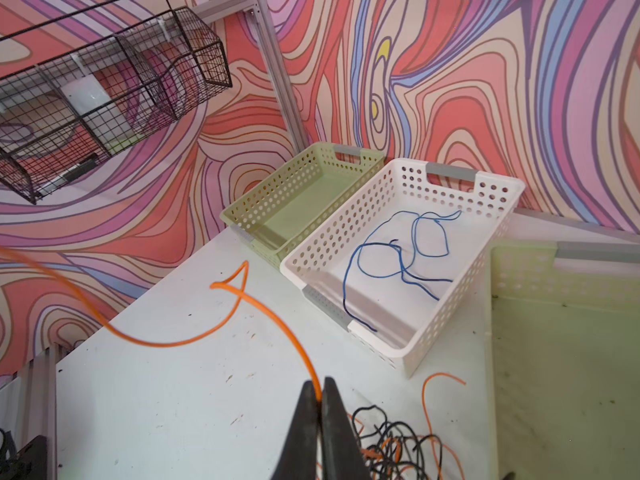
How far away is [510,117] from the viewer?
0.409 metres

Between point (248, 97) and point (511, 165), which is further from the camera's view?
point (248, 97)

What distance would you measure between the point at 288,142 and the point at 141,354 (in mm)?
593

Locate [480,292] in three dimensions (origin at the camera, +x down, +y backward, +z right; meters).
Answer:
(0.066, -0.362, 0.213)

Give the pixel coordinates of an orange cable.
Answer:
[169, 346]

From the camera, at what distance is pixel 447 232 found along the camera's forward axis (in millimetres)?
442

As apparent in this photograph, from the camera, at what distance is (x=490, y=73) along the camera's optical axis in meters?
0.396

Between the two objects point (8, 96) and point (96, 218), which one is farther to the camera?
point (96, 218)

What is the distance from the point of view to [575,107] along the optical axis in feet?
1.161

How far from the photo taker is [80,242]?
21.02 inches

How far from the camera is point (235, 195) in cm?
72.2

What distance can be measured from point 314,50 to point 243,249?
0.441 m

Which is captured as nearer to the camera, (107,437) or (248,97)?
(107,437)

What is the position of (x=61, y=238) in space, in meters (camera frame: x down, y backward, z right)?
(-0.004, -0.512, -0.502)

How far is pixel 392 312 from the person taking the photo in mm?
375

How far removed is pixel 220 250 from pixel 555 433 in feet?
1.912

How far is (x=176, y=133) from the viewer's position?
1.929 ft

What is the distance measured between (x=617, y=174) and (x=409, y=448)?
41.9 cm
